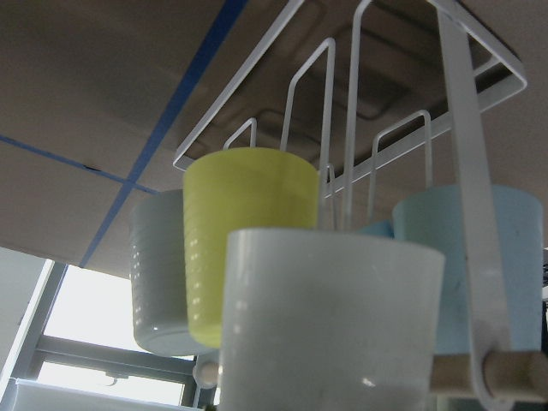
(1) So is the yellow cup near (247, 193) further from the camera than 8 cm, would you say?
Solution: Yes
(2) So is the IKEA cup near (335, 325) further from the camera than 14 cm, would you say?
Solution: No
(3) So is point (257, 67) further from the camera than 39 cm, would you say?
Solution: No
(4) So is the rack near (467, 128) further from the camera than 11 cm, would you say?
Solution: Yes
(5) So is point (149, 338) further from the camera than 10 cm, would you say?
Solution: Yes
